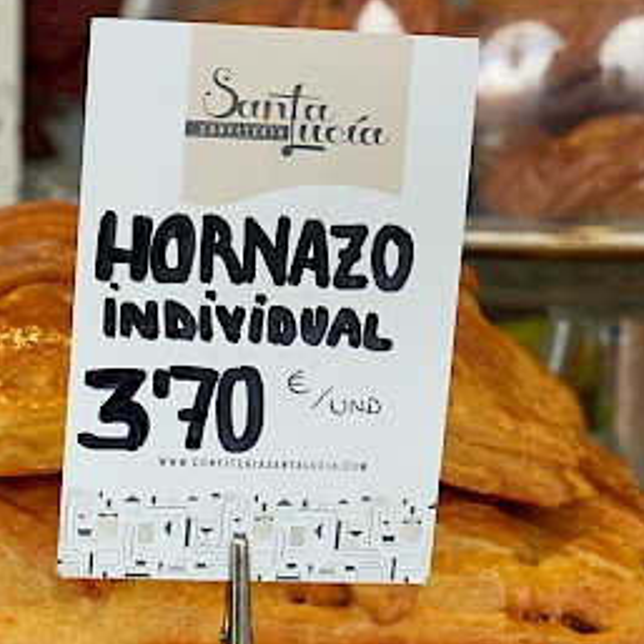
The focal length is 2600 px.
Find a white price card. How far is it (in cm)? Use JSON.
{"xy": [264, 301], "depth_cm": 46.8}
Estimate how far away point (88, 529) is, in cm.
48.4
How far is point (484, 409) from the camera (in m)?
0.515
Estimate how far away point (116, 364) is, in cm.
47.0
